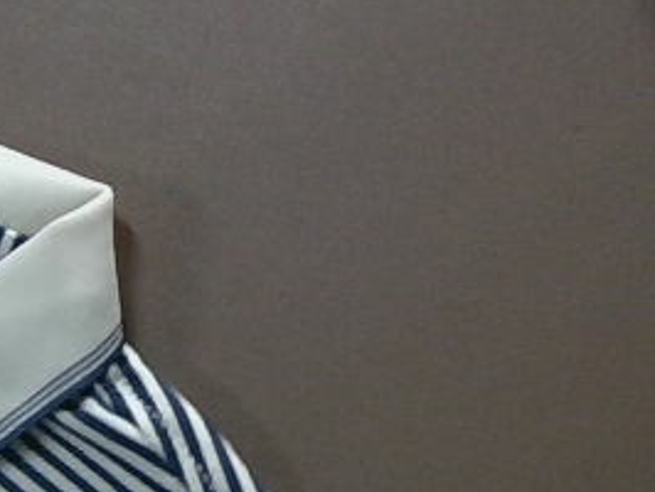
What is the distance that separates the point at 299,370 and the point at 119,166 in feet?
0.238

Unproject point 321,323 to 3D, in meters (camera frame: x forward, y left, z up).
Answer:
(0.290, 0.002, -0.020)

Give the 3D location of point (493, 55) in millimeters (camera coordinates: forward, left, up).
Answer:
(300, -43, 50)

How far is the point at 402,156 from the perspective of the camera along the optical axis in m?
0.297

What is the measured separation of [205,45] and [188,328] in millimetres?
76

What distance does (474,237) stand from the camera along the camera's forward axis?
0.956 feet

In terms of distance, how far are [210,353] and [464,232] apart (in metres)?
0.072

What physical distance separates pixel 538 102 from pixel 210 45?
3.46 inches

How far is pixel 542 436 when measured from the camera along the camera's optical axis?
0.282 meters

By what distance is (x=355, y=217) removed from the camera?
0.295 metres

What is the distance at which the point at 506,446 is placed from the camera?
28.2 cm

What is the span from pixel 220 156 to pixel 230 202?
1.3 cm

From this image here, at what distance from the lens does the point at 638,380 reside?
0.926 ft

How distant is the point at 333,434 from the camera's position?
0.935 ft

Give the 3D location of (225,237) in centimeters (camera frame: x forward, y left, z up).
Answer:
(29.6, 2.7, 0.2)

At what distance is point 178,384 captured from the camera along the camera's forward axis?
0.951 ft

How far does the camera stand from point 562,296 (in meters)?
0.287

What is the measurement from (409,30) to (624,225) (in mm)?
75
